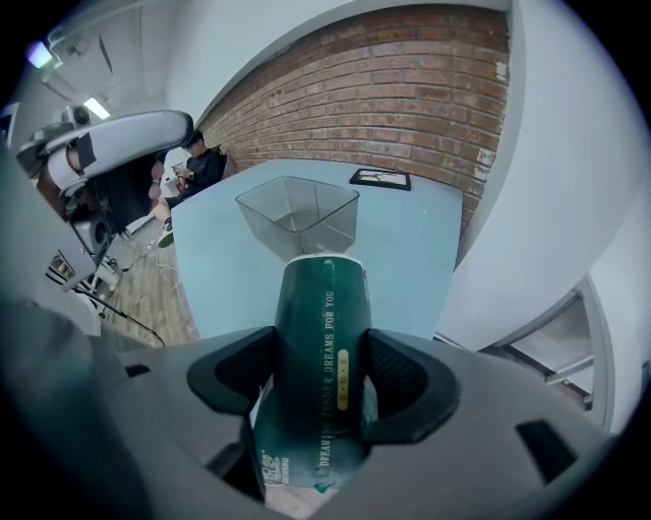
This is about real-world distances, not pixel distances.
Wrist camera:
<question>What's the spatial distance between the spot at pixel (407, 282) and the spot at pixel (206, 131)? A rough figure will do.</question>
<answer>I get 2913 mm.</answer>
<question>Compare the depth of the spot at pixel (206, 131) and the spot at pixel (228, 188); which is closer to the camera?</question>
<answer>The spot at pixel (228, 188) is nearer the lens.</answer>
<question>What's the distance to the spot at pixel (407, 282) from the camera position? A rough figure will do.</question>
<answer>Maybe 224 mm.</answer>
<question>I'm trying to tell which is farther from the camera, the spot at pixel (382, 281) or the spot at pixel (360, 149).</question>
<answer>Farther: the spot at pixel (360, 149)</answer>
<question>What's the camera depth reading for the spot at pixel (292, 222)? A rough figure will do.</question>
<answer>It's 375 mm away.</answer>
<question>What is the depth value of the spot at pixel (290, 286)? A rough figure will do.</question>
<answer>Depth: 112 mm.</answer>
